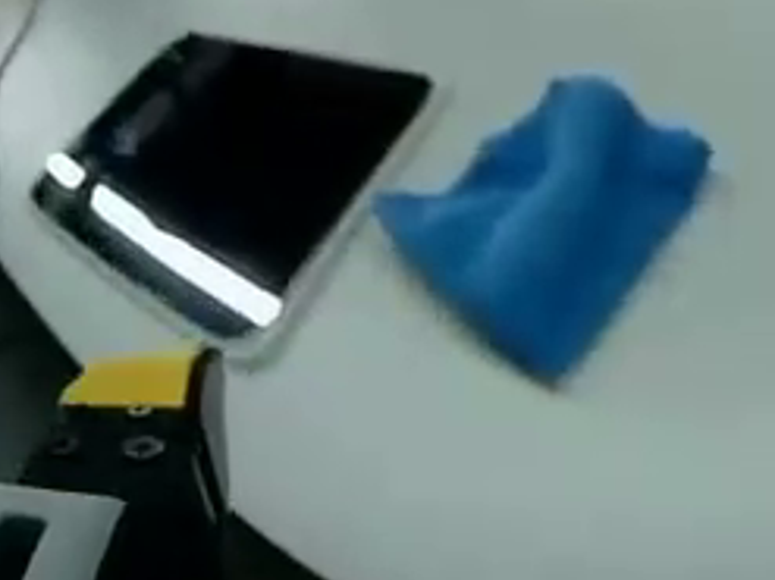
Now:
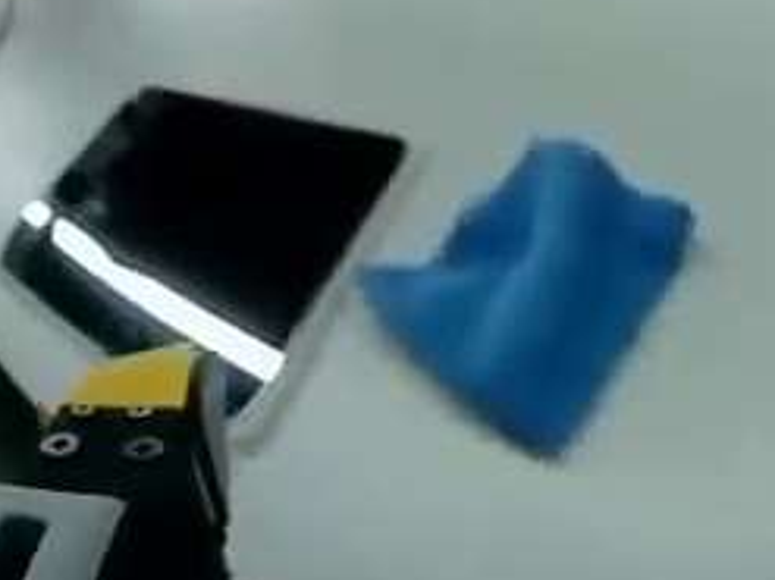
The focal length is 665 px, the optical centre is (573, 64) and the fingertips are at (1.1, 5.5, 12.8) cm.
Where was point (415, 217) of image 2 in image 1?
[435, 151]
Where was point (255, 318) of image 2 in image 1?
[274, 249]
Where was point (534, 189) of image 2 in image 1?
[554, 124]
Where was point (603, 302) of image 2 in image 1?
[617, 231]
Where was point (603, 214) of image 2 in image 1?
[621, 147]
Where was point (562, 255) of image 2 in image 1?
[577, 185]
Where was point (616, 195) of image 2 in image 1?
[634, 129]
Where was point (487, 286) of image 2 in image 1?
[500, 213]
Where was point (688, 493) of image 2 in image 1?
[692, 430]
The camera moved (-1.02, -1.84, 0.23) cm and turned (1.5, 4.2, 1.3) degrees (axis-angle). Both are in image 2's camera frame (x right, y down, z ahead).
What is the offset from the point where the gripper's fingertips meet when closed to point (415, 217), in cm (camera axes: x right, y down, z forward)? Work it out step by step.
Match in image 1: (435, 151)
Lens distortion: too large to triangulate
Estimated depth ≈ 26.9 cm
Right of the camera ≈ -6.7 cm
Down from the camera ≈ 6.5 cm
Offset = (right, down, depth) - fingertips = (-6.7, 6.5, 26.9) - (1.1, 5.5, 12.8) = (-7.8, 1.0, 14.1) cm
If I closed now, would that point be between the fingertips? no
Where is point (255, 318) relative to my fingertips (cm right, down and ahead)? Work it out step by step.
Match in image 1: (274, 249)
Lens distortion: too large to triangulate
Estimated depth ≈ 22.9 cm
Right of the camera ≈ -12.7 cm
Down from the camera ≈ 10.1 cm
Offset = (right, down, depth) - fingertips = (-12.7, 10.1, 22.9) - (1.1, 5.5, 12.8) = (-13.8, 4.6, 10.1) cm
If I closed now, would that point be between the fingertips? no
